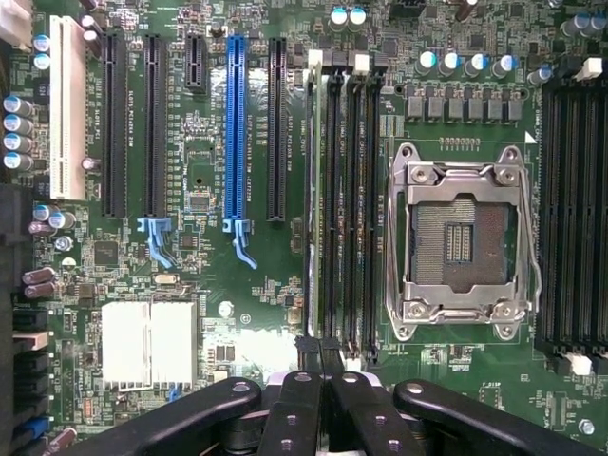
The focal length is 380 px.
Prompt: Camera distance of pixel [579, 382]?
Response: 7.9 in from the camera.

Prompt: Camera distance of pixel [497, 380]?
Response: 7.9 in from the camera.

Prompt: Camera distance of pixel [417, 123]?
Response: 7.6 in from the camera.

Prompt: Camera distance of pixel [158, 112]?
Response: 7.4 in from the camera.

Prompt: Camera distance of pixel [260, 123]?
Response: 7.6 in from the camera.

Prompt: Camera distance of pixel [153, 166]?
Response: 7.3 in from the camera.

